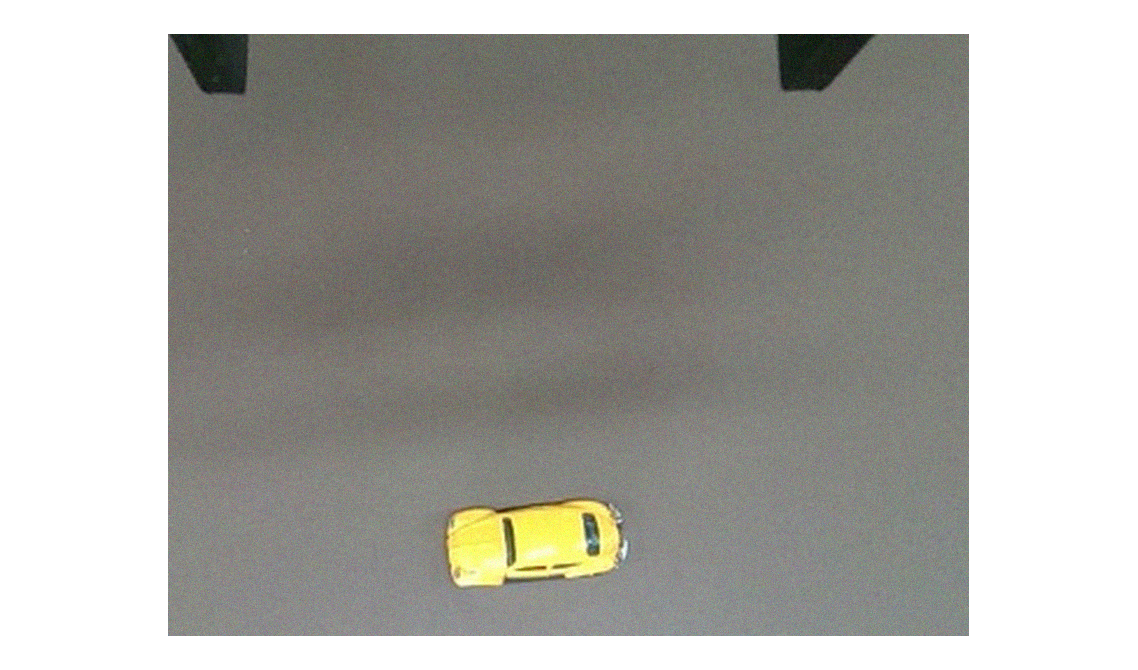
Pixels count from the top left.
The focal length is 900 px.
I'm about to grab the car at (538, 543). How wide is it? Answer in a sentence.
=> That'd be about 4.5 cm.
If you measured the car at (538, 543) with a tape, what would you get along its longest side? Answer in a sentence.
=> My estimate is 10.6 cm.
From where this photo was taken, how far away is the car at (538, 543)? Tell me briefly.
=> Approximately 54.3 cm.
